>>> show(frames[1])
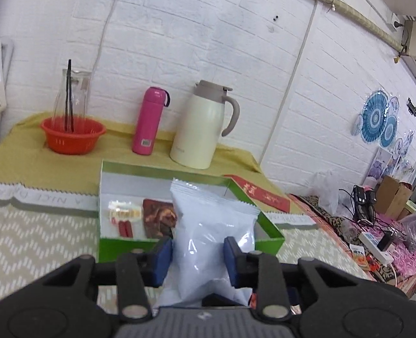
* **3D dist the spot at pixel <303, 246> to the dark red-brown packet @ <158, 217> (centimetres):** 32
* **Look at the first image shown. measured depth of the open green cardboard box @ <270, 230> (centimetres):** 39
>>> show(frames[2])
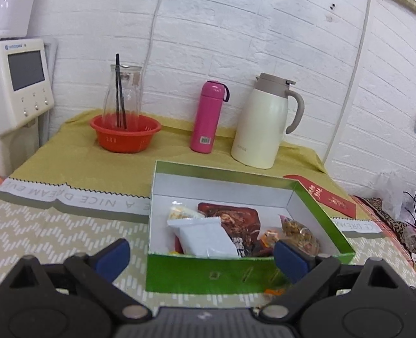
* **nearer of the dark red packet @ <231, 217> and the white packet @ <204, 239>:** white packet
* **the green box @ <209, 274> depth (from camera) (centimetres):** 24
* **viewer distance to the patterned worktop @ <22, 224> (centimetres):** 27
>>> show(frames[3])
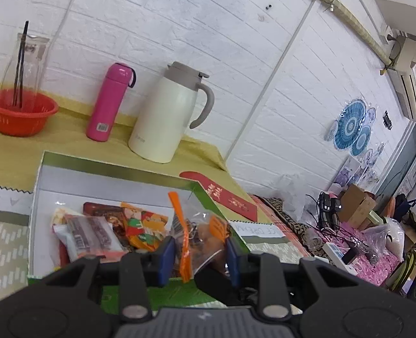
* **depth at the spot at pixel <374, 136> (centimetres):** 135
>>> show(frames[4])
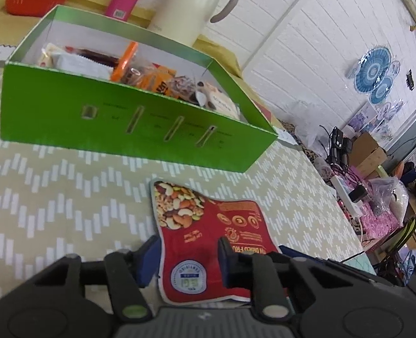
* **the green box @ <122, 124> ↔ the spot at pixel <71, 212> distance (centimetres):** 8
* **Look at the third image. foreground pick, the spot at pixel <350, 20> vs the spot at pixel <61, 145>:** spot at pixel <61, 145>
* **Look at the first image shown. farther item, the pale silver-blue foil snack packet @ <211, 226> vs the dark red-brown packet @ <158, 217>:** dark red-brown packet
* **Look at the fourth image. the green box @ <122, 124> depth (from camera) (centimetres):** 18
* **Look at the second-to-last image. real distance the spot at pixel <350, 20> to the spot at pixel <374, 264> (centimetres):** 121
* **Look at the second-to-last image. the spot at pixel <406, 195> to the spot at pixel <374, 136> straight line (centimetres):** 224
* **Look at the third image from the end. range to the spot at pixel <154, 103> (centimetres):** 67
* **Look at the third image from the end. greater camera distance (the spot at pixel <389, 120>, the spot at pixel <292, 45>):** spot at pixel <389, 120>
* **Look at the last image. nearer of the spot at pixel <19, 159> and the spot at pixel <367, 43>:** spot at pixel <19, 159>
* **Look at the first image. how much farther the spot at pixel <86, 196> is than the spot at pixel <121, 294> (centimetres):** 34
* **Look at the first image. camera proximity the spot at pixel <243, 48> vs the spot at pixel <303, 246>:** spot at pixel <303, 246>
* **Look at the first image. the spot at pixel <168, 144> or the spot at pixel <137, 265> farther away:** spot at pixel <168, 144>
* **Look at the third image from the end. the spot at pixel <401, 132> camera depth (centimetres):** 80
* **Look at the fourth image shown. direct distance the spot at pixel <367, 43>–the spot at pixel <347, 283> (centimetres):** 121
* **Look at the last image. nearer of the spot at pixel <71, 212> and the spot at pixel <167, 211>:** spot at pixel <71, 212>
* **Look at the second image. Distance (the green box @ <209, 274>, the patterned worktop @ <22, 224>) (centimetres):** 28
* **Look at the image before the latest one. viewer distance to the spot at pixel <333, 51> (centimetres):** 83
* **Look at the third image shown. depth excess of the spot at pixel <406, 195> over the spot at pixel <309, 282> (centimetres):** 253
